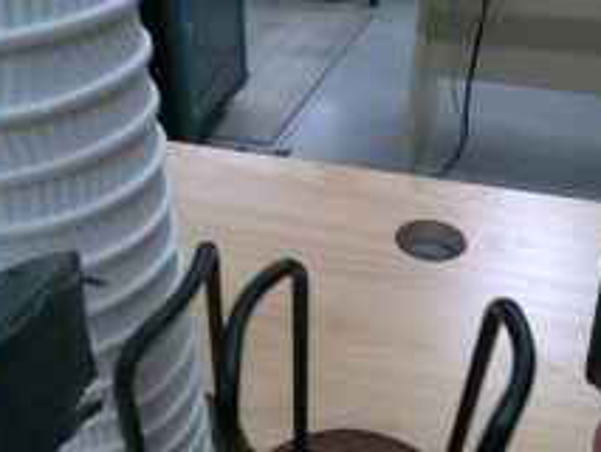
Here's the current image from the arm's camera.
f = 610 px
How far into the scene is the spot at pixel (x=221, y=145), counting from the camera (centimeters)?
Close to 190.9 centimeters.
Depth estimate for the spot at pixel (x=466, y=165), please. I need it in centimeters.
181.6 centimeters, roughly.
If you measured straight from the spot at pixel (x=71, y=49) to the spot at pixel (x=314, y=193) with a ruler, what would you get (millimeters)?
Straight line: 351 millimeters.
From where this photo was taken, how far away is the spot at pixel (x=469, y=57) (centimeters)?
Around 147.4 centimeters.
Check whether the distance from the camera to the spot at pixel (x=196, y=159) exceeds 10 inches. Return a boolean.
true
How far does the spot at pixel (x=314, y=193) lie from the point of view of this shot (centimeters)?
48.3 centimeters or so.
